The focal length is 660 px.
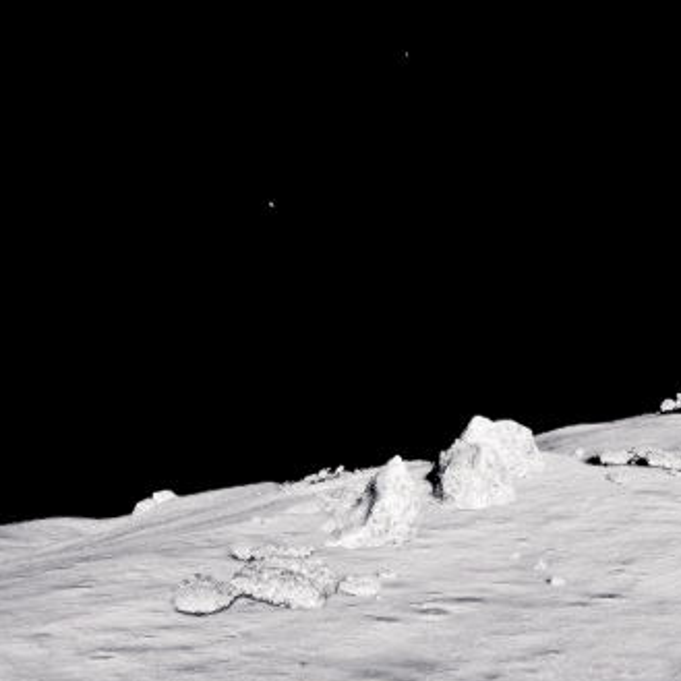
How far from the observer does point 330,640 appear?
11607mm

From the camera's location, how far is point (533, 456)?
2523cm

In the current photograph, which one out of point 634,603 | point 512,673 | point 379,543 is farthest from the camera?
point 379,543

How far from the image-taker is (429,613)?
1311 centimetres

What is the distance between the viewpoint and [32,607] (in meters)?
14.3

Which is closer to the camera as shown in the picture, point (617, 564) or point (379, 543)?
point (617, 564)

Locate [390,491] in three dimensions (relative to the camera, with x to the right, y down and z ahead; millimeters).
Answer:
(1419, 4507, 18878)

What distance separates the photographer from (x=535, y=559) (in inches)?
666

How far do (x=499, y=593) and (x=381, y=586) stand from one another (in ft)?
8.69

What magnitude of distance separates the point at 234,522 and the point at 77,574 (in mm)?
6762

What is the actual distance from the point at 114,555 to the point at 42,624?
7.01 m

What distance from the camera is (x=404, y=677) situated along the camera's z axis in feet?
32.6

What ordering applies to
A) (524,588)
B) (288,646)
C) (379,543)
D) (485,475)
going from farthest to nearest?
(485,475) → (379,543) → (524,588) → (288,646)

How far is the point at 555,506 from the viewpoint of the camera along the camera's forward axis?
21.1 metres

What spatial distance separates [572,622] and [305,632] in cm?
511

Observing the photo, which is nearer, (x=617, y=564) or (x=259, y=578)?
(x=259, y=578)

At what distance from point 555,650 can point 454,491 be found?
11087 mm

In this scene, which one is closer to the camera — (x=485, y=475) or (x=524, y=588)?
(x=524, y=588)

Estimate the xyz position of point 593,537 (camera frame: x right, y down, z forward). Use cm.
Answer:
(706, 565, 1835)

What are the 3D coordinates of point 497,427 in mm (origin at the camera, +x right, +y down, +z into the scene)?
(5875, 3459, 24778)

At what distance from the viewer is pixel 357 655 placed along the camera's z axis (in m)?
10.9

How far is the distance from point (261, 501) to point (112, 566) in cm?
4118

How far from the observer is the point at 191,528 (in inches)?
938
